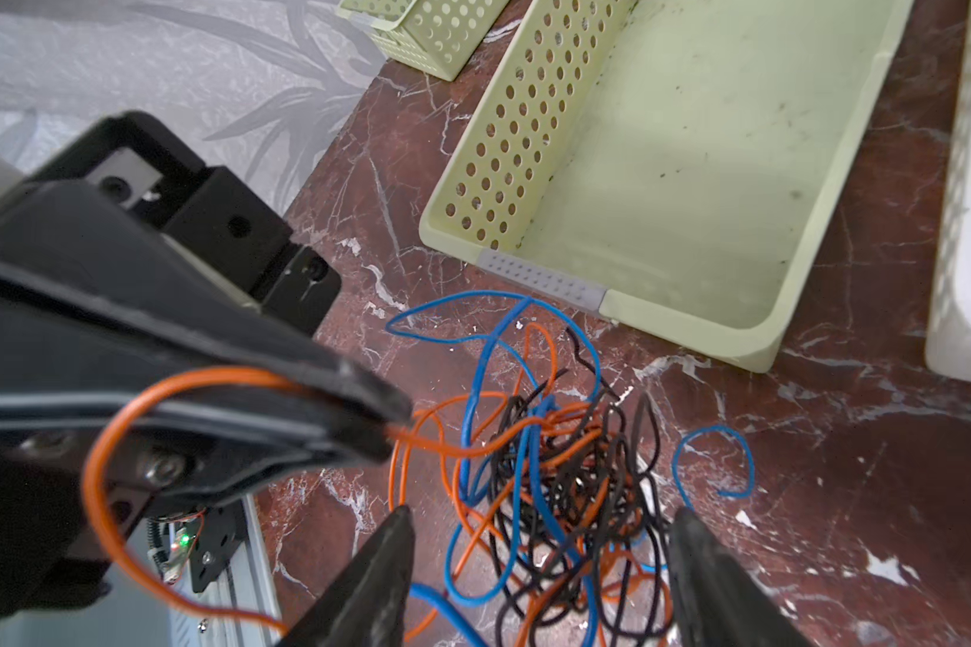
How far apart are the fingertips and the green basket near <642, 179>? Around 9.3 in
